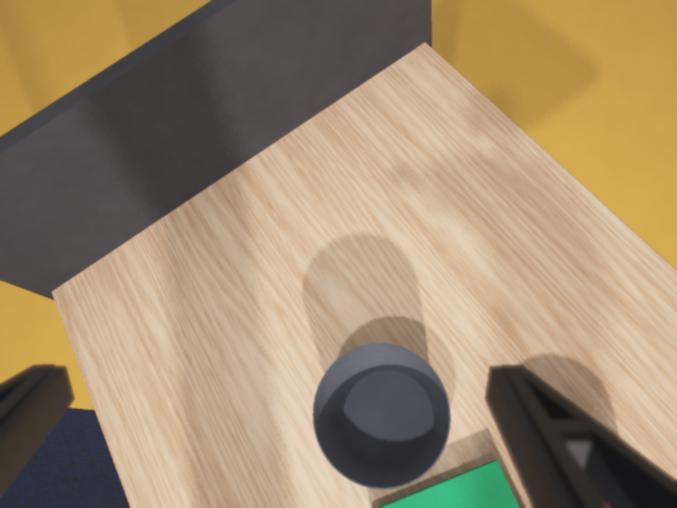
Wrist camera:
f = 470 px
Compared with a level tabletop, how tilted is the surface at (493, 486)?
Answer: 0 degrees
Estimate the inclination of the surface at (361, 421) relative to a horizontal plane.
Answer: 0 degrees
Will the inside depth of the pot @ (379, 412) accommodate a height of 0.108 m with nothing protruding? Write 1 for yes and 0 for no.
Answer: 0
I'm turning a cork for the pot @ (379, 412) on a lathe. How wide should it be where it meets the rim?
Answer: 0.118 m
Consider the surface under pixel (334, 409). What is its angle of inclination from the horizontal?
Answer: 76 degrees
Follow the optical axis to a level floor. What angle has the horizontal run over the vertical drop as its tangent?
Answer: 25 degrees
